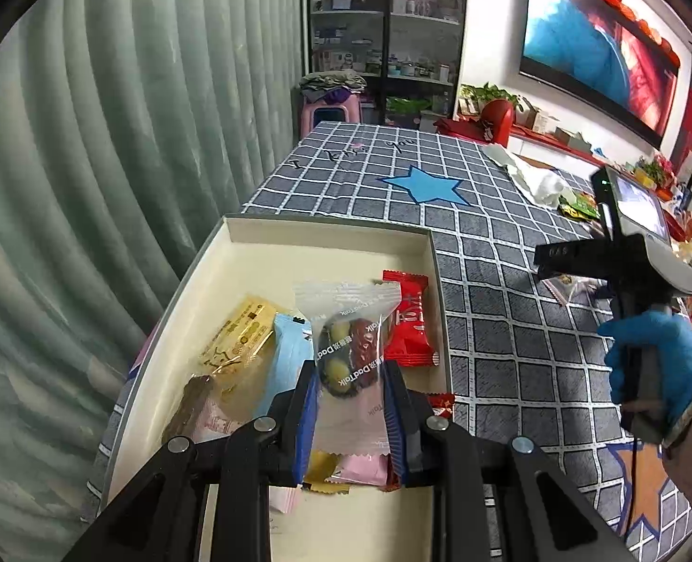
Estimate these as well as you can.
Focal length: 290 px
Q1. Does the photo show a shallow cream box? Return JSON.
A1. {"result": true}

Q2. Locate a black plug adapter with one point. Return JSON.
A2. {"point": null}

